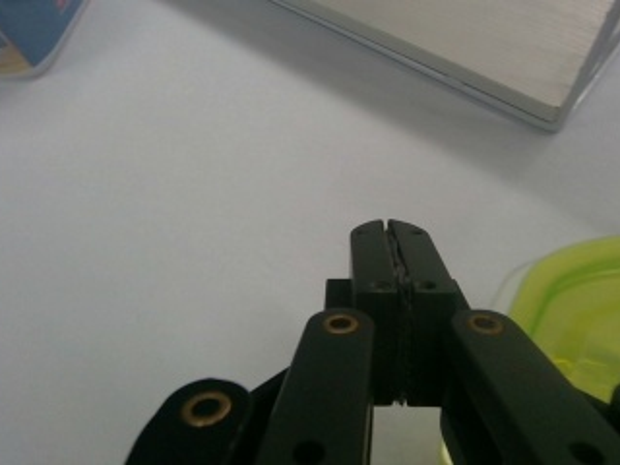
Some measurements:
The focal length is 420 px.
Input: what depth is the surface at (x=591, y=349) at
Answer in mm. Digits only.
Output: 154
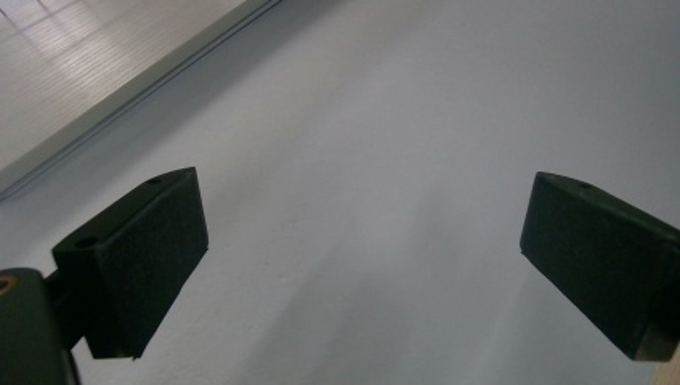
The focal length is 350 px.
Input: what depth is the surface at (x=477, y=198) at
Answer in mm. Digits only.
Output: 156
